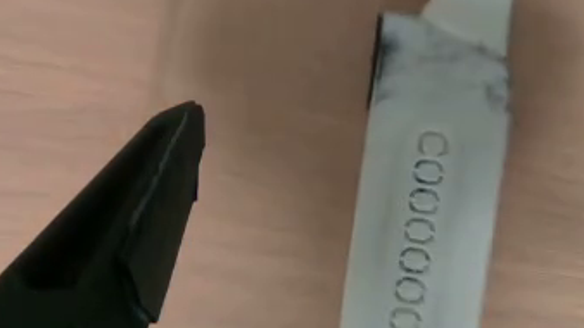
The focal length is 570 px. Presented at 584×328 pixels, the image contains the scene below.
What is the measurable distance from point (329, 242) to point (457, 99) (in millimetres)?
64

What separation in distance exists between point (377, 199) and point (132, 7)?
4.42 inches

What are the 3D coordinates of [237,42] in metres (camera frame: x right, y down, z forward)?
(-0.019, -0.043, 0.203)

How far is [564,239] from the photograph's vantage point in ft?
0.588

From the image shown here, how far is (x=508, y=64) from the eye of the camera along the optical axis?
0.615ft

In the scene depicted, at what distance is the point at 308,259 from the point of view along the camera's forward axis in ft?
0.626

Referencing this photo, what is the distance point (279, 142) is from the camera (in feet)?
0.645

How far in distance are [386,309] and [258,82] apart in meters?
0.088

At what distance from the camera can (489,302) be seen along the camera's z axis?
0.181 m

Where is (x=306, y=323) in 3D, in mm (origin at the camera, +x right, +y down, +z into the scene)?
(6, 53, 188)

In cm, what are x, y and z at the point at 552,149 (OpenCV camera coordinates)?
(9.0, -0.5, 18.3)

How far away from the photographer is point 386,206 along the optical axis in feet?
0.576

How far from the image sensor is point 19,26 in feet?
0.700

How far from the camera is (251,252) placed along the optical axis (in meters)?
0.194

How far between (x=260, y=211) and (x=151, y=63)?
6.5 cm

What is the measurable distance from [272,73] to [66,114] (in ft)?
0.237

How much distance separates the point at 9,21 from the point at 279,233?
123 millimetres

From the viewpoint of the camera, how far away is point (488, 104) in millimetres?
173
